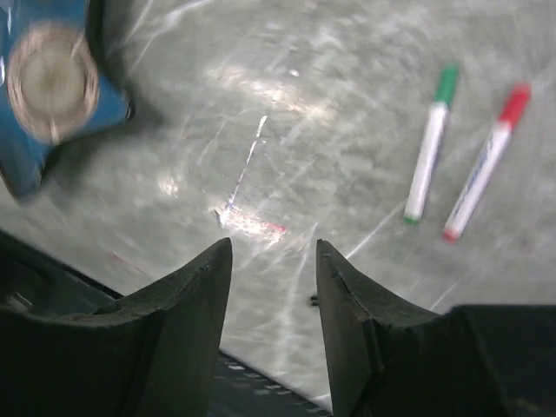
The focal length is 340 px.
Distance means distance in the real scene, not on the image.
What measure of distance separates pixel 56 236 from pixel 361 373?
379mm

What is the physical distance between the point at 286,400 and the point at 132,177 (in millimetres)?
250

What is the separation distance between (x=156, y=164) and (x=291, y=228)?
0.455 ft

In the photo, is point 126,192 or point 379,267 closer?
point 379,267

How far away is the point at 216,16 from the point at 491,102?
0.765 ft

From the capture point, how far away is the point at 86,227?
0.339 metres

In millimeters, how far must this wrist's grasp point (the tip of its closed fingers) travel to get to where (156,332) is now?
87

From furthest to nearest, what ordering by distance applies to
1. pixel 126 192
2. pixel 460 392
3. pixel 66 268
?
pixel 66 268, pixel 126 192, pixel 460 392

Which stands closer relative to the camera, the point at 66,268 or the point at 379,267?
the point at 379,267

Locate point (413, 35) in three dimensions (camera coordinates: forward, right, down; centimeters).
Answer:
(26.1, 10.0, -13.2)

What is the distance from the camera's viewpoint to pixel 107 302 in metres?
0.340

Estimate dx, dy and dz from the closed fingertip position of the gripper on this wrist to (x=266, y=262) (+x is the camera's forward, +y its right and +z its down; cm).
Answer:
(15.3, -1.1, 3.1)

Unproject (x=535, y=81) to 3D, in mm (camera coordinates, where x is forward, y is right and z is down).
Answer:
(247, 183, -92)

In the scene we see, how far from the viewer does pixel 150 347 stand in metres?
0.062

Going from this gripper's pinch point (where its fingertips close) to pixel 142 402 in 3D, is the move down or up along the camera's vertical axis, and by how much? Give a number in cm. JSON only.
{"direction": "down", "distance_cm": 1.9}

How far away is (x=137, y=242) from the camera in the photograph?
328 mm

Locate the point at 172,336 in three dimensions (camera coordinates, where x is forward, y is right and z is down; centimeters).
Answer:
(7.3, -2.4, 2.8)

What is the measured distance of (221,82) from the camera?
0.296 m

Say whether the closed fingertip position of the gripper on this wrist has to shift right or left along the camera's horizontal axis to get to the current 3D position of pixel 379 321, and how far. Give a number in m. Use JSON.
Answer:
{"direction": "right", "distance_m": 0.024}

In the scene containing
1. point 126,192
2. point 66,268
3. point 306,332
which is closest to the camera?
point 306,332

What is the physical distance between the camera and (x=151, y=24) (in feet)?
1.002

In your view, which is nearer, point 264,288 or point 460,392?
point 460,392

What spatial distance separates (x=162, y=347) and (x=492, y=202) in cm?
26.7

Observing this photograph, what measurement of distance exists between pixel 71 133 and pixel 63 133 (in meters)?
0.026

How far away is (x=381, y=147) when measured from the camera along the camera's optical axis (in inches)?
10.76

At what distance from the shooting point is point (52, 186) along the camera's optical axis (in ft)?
1.126

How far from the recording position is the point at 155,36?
306 millimetres
